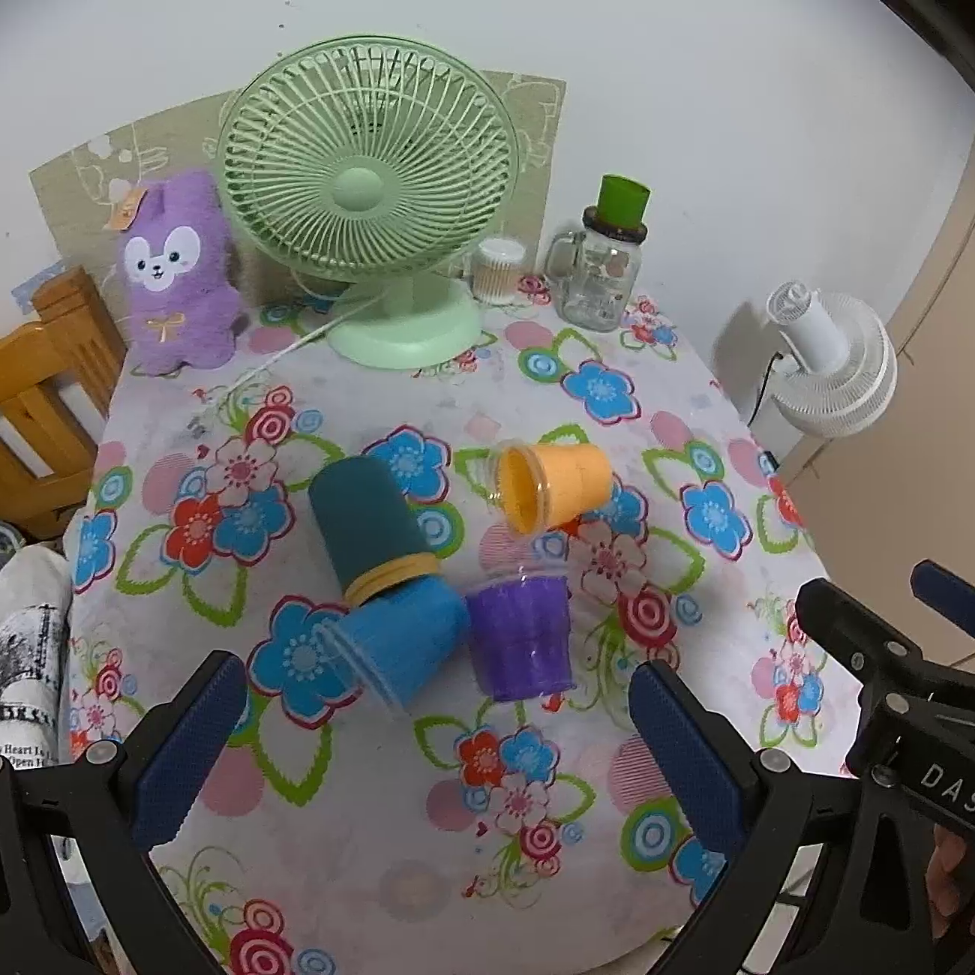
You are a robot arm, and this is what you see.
> Tallying items from right to left across the image, does the orange cup at x=550, y=484 get tallied before the blue cup at x=393, y=638?
Yes.
> Suppose a detector swapped the horizontal pixel positions of the dark teal cup at x=364, y=522 and the purple cup at x=520, y=638, with x growing rightward. Would the x-value it gives the purple cup at x=520, y=638 be too large or too small?
Too small.
> In a y-up frame laid over the photo, is the y component of the offset vector from the orange cup at x=550, y=484 toward the purple cup at x=520, y=638 negative or positive?
Negative.
> A tool is carried from the purple cup at x=520, y=638 straight over to the dark teal cup at x=364, y=522. Does it head right or left in the picture?
Left.
> Suppose the image is a map with north at the top. Is the blue cup at x=393, y=638 north of the orange cup at x=550, y=484?
No.
